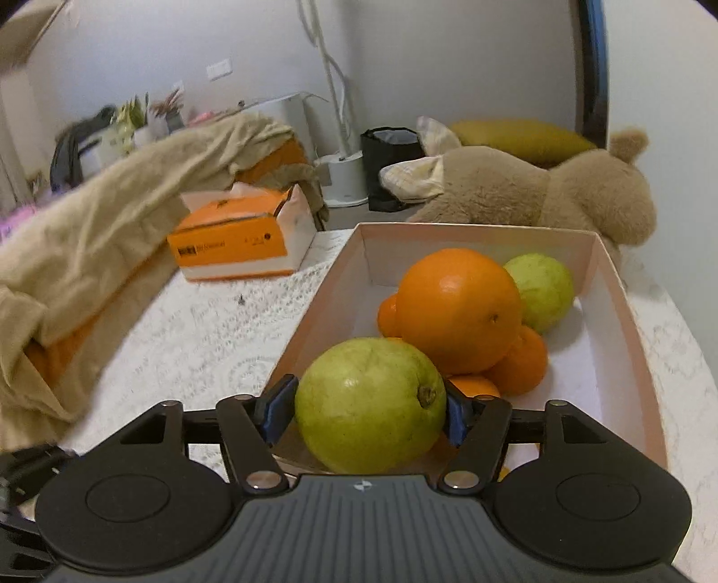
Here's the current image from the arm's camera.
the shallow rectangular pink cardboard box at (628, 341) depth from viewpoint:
5.7 inches.
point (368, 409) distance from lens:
3.9 inches.
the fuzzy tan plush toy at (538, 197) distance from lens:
9.4 inches.
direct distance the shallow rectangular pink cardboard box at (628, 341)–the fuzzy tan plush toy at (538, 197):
5.7 inches.
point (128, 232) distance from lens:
14.3 inches.
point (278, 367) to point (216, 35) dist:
80.5 inches.
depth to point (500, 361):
7.1 inches.
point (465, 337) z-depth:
6.0 inches.
